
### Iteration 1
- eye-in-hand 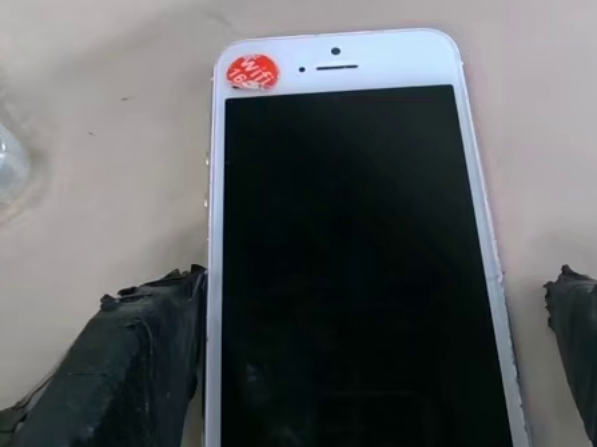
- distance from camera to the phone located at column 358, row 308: 9.6cm

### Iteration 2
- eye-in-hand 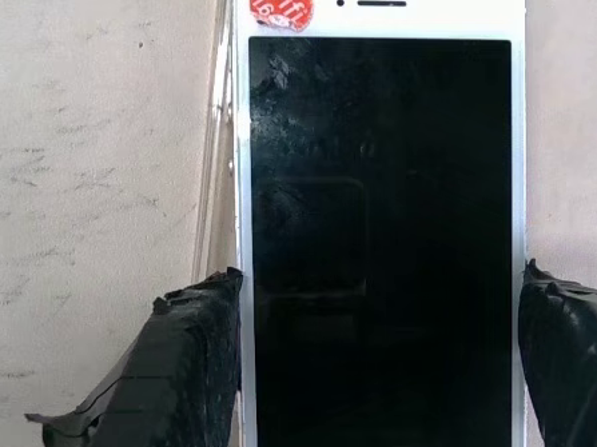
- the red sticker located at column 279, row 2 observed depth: 9.7cm
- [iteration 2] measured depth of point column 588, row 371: 6.8cm
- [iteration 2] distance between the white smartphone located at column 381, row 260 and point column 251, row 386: 3.3cm
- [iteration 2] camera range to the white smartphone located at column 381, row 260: 9.5cm
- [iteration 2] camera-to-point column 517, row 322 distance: 9.3cm
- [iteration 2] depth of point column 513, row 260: 9.5cm
